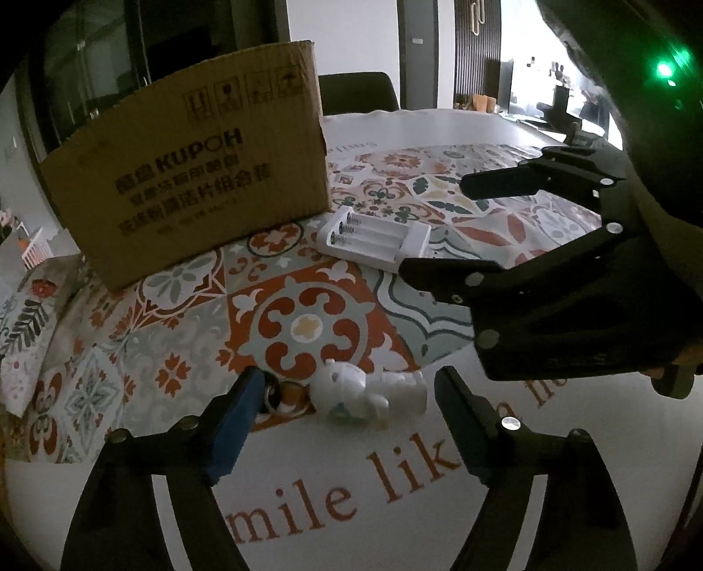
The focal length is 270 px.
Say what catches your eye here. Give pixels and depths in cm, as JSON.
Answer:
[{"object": "small white robot-figure keychain", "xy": [370, 393], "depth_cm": 10.5}]

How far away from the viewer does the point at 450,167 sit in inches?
11.76

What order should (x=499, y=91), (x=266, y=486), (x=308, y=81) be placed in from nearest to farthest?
(x=266, y=486) < (x=308, y=81) < (x=499, y=91)

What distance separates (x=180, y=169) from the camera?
0.149 meters

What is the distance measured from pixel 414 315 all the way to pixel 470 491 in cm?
10.3

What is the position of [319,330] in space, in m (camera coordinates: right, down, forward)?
(-0.016, 0.018, 0.153)

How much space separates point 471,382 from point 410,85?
3.709m

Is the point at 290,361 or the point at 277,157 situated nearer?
the point at 290,361

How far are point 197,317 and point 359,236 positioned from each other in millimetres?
129

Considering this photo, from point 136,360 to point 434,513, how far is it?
201 mm

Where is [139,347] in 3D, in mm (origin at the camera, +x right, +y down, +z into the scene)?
(-151, 35, 150)

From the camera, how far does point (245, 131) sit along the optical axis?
0.151m

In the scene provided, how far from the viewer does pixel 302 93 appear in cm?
14.5

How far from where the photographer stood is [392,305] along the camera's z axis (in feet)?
0.531

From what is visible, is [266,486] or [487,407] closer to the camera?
[487,407]

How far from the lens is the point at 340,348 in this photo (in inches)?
5.71

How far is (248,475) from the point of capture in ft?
0.333

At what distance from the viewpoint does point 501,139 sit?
0.414 metres
